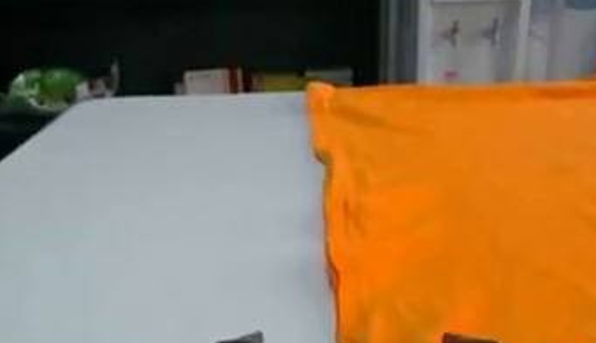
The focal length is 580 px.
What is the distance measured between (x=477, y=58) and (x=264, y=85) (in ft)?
2.117

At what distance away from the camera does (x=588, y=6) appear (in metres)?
1.704

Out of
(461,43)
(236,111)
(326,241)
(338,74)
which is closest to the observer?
(326,241)

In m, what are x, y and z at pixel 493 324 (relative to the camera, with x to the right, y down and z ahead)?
(0.088, 0.069, 0.253)

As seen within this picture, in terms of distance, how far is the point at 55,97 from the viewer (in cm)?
169.5

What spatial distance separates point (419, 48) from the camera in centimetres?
151.9

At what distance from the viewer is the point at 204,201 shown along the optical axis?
1.291 feet

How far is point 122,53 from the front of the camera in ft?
6.127

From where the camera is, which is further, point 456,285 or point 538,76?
point 538,76

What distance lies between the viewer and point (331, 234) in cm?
32.4

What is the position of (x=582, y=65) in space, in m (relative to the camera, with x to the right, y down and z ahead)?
(0.933, -0.343, 1.883)

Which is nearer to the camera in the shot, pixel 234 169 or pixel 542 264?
pixel 542 264

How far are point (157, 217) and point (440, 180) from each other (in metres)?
0.194

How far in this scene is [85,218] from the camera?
1.247 feet

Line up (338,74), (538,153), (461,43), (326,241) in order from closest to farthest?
(326,241), (538,153), (461,43), (338,74)

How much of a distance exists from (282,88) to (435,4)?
0.550m

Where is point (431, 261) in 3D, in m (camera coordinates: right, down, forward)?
(0.072, 0.048, 0.307)

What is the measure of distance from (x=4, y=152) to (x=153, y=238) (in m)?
1.860

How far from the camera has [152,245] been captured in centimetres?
34.2

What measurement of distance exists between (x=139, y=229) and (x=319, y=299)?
5.36 inches

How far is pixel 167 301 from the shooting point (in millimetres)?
287

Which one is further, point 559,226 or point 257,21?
point 257,21
